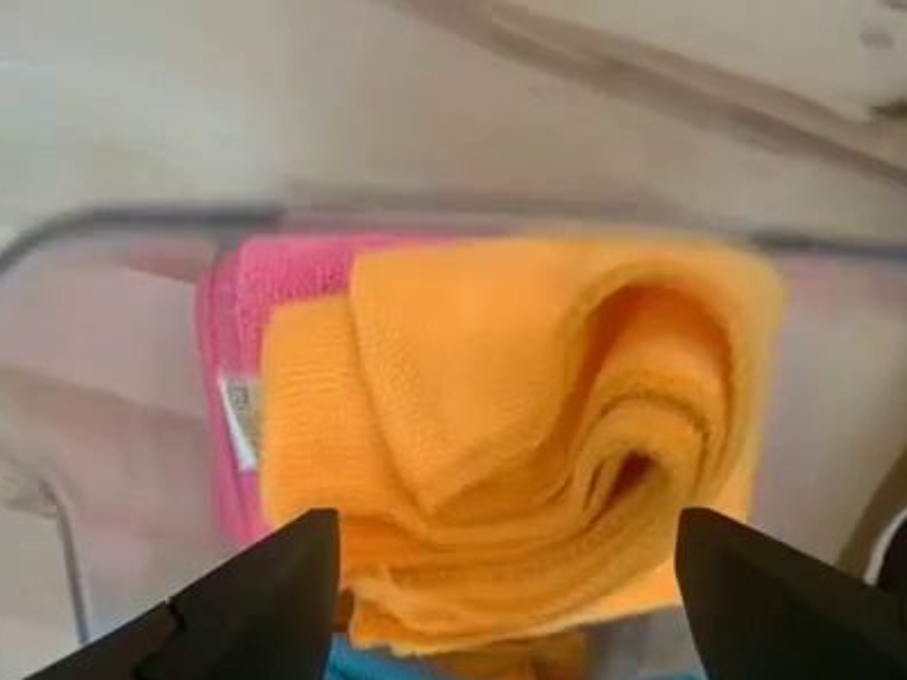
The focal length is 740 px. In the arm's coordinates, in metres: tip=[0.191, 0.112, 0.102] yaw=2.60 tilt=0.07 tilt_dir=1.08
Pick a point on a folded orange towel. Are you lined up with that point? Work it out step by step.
Folded orange towel: at (522, 429)
Spot straight below the gripper: (495, 354)
Offset right in the image: about 0.007 m
Offset up in the image: about -0.018 m
Image right, in the arm's axes = (cos(yaw), sin(yaw)) = (cos(2.60), sin(2.60)) = (-0.857, 0.516)
Image up, in the arm's axes = (-sin(yaw), cos(yaw)) = (-0.516, -0.857)
Move = offset right * image right + offset up * image up = 0.007 * (-0.857, 0.516) + (-0.018) * (-0.516, -0.857) = (0.003, 0.019) m
Goal = tip + move = (0.191, 0.112) + (0.003, 0.019) = (0.194, 0.131) m
Length of the move = sqrt(0.003^2 + 0.019^2) = 0.019 m
Lined up (within 0.02 m)? 0.019 < 0.02, so yes
